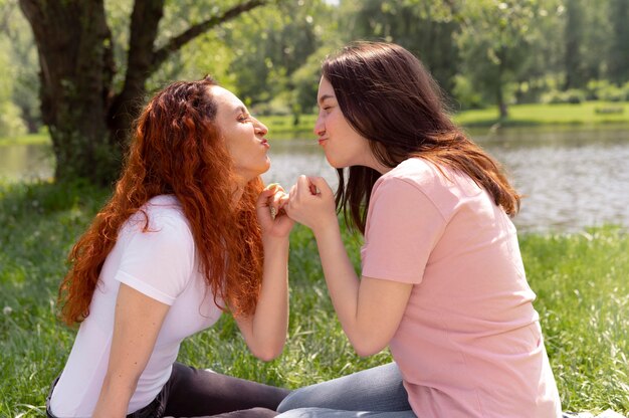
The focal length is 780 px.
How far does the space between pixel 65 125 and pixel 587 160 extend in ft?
42.3

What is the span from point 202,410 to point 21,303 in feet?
8.92

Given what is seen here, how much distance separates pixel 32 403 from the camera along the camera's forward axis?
335 centimetres

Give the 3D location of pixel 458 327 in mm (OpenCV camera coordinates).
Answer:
(385, 315, 2084)

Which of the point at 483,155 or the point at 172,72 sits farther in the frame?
the point at 172,72

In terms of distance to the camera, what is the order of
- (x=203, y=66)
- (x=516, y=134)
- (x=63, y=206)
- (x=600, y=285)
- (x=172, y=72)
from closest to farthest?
(x=600, y=285)
(x=63, y=206)
(x=172, y=72)
(x=203, y=66)
(x=516, y=134)

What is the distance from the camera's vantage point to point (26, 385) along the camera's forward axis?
3.43 m

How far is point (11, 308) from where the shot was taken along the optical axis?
466 cm

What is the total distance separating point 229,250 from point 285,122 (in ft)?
119

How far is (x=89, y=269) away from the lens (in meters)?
2.33

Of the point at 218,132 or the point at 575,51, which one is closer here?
the point at 218,132

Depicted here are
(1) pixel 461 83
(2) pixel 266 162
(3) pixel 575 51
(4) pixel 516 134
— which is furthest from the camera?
(3) pixel 575 51

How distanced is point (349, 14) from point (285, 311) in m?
26.9

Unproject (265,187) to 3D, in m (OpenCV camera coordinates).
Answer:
(-0.18, -0.08, 2.85)

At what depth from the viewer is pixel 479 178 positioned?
223cm

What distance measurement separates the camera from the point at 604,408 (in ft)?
10.5

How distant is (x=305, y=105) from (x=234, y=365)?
29.2 meters

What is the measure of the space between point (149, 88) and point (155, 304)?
7753 millimetres

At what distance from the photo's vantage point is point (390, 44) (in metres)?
2.48

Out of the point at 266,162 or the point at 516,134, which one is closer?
the point at 266,162

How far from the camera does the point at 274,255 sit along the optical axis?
2.64m

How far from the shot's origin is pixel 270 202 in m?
2.69

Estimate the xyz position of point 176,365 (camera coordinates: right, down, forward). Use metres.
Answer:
(-0.49, 0.55, 2.76)
